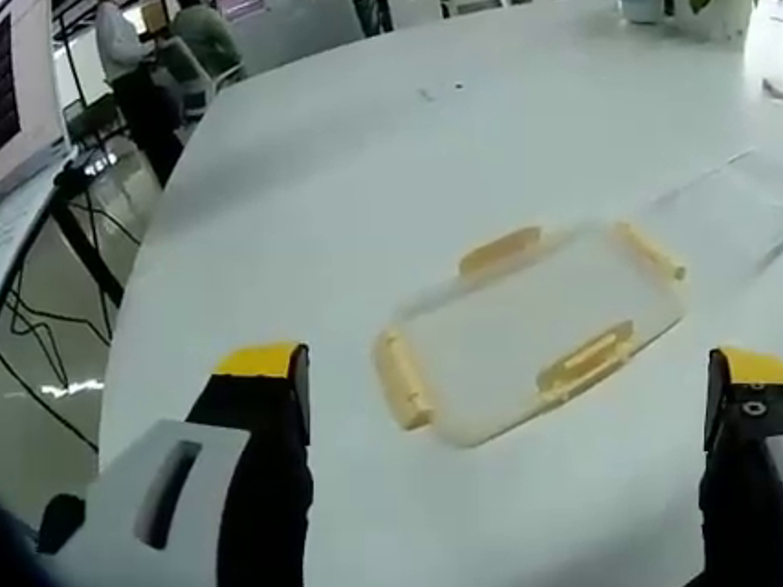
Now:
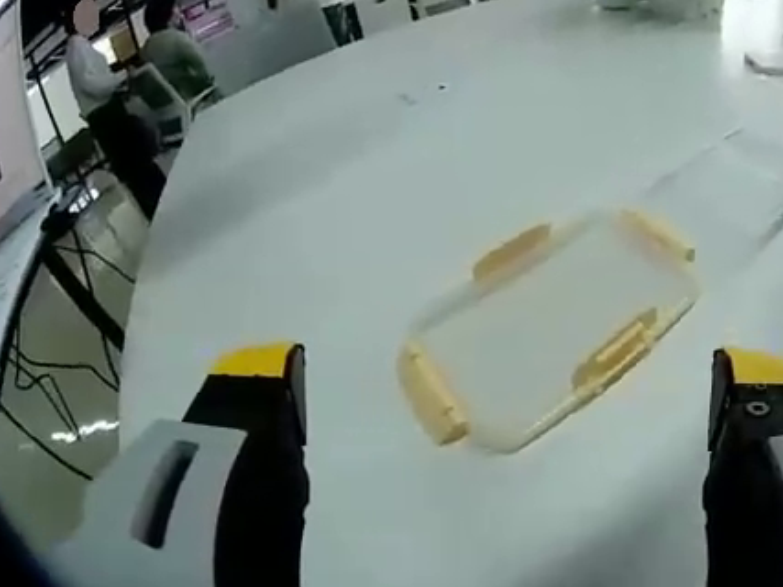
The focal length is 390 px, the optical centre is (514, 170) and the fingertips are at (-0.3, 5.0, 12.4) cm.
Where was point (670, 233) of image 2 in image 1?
[660, 251]
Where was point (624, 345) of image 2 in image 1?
[595, 355]
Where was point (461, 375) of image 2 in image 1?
[436, 365]
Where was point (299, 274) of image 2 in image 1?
[301, 255]
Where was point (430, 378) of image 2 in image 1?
[402, 364]
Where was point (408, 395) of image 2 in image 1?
[381, 379]
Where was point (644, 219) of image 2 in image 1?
[635, 234]
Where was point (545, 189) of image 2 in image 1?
[544, 194]
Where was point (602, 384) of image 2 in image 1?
[570, 391]
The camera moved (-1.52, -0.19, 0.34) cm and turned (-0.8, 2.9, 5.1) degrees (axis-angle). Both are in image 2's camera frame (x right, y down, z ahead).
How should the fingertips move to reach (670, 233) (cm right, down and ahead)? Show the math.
In image 1: (660, 251)
Lens distortion: small
With the camera's turn undone = (660, 251) rotated by (0.8, -2.9, -5.1) degrees = (644, 232)
Parallax in x = 644 − 670 = -26 px
Pixels from centre = 644 − 514 = 130 px
Depth = (focal length × move right − pixels from centre × move ahead) / parallax = (390 × (-1.52) − 130 × 0.34) / (-26) = (-592.8 − 44.2) / (-26) = -637 / (-26) = 24.5 cm
Right of the camera ≈ 10.5 cm
Down from the camera ≈ 4.3 cm
From the fingertips = (right, down, depth) − fingertips = (10.5, 4.3, 24.5) − (-0.3, 5.0, 12.4) = (10.8, -0.7, 12.1) cm
Is that point where the fingertips would close? no
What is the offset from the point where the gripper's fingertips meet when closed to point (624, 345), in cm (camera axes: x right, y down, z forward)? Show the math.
In image 1: (595, 355)
Lens distortion: significant, but it mostly cancels in the depth
With the camera's turn undone = (595, 355) rotated by (0.8, -2.9, -5.1) degrees = (590, 340)
Parallax in x = 590 − 624 = -34 px
Pixels from centre = 590 − 514 = 76 px
Depth = (focal length × move right − pixels from centre × move ahead) / parallax = (390 × (-1.52) − 76 × 0.34) / (-34) = (-592.8 − 25.84) / (-34) = -618.64 / (-34) = 18.2 cm
Right of the camera ≈ 5.7 cm
Down from the camera ≈ 9.1 cm
From the fingertips = (right, down, depth) − fingertips = (5.7, 9.1, 18.2) − (-0.3, 5.0, 12.4) = (6.0, 4.1, 5.8) cm
Is that point where the fingertips would close? no
